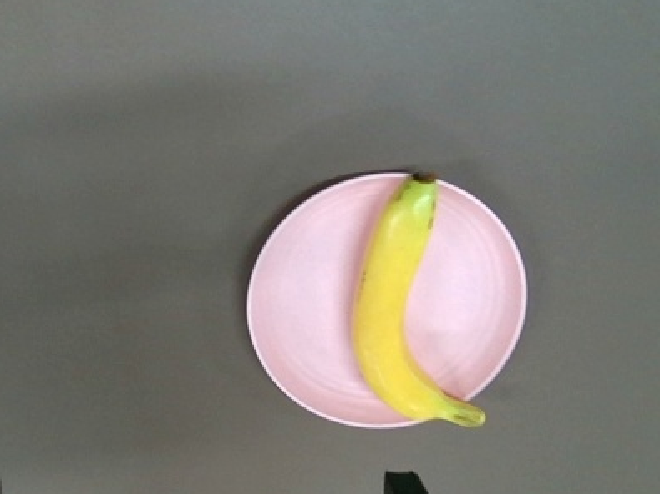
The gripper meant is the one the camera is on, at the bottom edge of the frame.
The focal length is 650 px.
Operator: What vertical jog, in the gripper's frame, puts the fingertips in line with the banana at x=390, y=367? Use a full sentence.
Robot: In gripper coordinates, the vertical correction needed to align with the banana at x=390, y=367 is 6.0 cm down.
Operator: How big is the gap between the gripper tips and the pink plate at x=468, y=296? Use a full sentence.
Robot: Distance from the claw tips to the pink plate at x=468, y=296 is estimated at 36.4 cm.
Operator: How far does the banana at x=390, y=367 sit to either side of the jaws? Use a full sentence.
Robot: Relative to the jaws, the side-to-side position of the banana at x=390, y=367 is 12.4 cm to the right.
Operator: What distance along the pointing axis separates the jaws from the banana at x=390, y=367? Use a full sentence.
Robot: Along the gripper's pointing direction, the banana at x=390, y=367 lies ahead of the fingertips by 29.4 cm.
